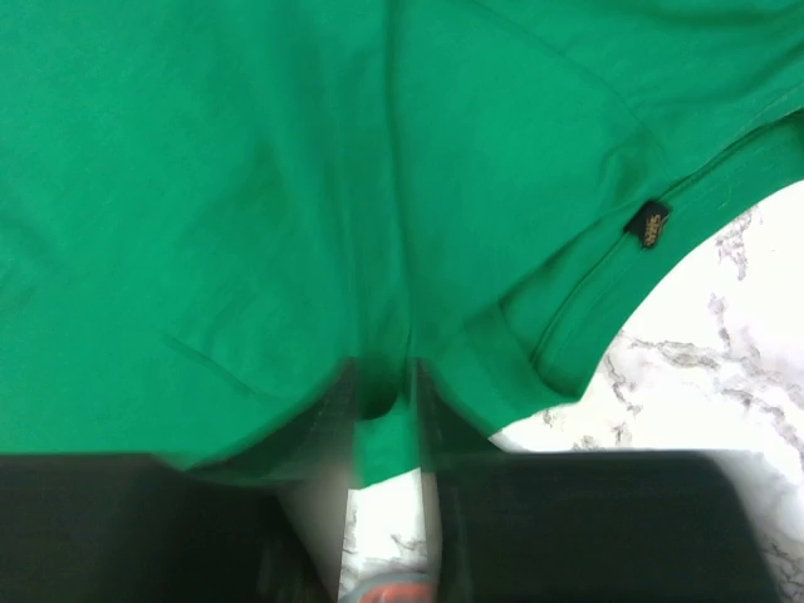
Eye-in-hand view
Suppose a robot drags the green cloth at (x=260, y=194) a little to the left. Relative to the image, is that toward the centre or away from the centre? Return JSON. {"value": "away from the centre"}
Would the small black label at (x=646, y=225) survive a crop that discards the left half of the image? Return JSON. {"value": "yes"}
